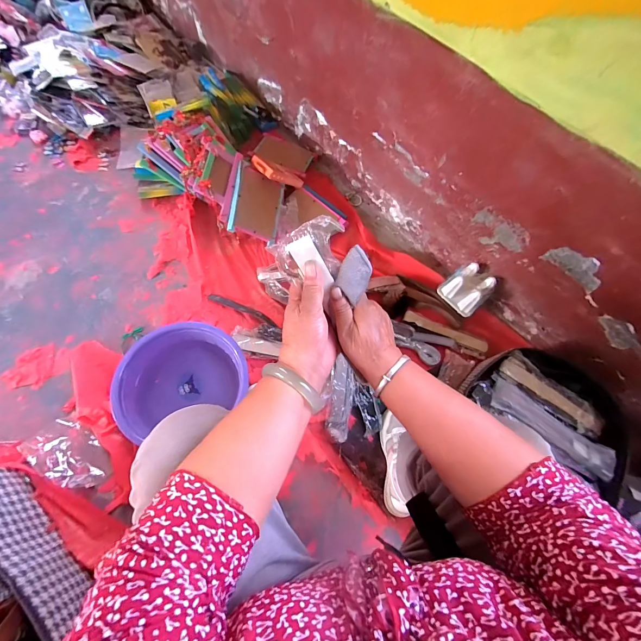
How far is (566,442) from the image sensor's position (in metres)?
0.656

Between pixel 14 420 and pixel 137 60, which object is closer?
pixel 14 420

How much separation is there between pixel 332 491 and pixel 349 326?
567 millimetres

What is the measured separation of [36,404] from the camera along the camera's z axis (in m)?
0.805

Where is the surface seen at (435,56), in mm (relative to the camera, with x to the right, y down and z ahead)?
(297, -681, 808)

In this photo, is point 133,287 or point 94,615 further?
point 133,287

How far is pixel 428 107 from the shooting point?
89.5 cm

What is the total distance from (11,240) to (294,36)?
129.3 centimetres

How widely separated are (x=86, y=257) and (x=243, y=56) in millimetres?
1256

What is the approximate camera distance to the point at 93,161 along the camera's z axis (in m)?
1.369

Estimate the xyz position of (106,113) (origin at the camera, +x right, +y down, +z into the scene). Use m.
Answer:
(-0.960, -0.928, 1.403)

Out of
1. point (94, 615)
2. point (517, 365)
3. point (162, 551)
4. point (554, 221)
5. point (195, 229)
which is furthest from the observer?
point (195, 229)

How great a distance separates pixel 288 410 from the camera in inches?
12.12

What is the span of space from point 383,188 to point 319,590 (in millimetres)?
1224

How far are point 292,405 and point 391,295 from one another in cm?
79.9

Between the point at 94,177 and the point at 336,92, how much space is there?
105.9 cm

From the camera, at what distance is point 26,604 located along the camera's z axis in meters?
0.488

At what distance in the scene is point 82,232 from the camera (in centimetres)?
116.3

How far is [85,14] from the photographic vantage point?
1689 mm

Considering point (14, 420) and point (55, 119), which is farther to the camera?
point (55, 119)

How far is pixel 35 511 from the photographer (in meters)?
0.658

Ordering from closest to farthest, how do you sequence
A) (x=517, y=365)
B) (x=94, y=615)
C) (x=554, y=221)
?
(x=94, y=615) → (x=517, y=365) → (x=554, y=221)

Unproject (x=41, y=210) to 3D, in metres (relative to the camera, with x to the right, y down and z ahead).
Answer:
(-1.092, -0.431, 1.226)
